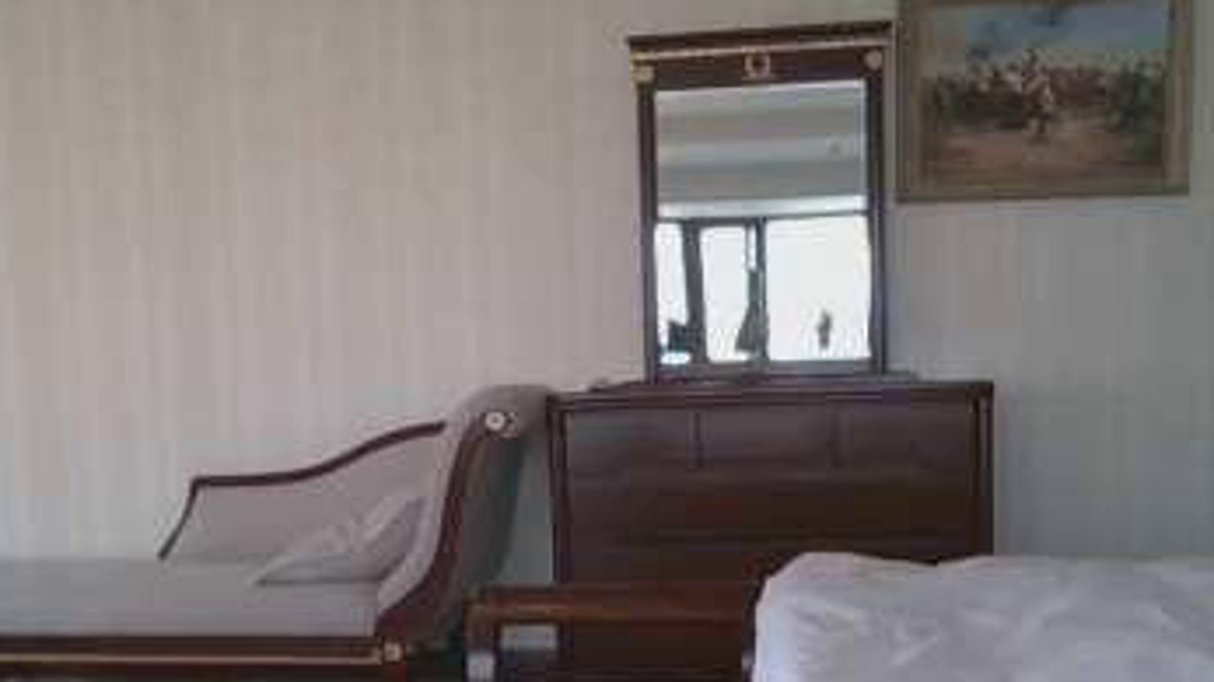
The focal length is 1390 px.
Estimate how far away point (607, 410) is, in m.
3.426
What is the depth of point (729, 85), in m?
3.704
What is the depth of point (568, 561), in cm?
346.6
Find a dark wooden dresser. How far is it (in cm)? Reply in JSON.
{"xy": [687, 477], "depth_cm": 341.5}
